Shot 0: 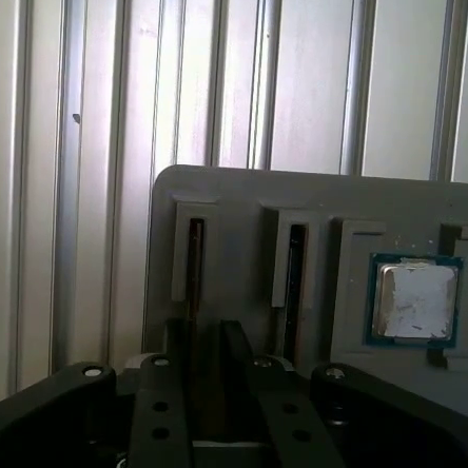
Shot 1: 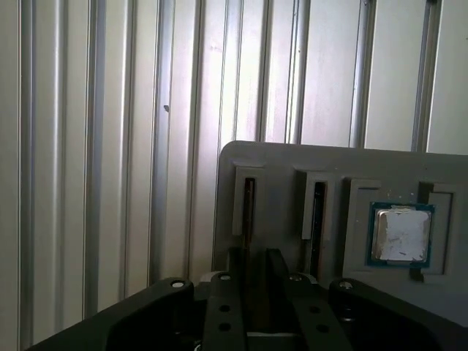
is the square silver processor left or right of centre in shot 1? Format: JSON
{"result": "right"}
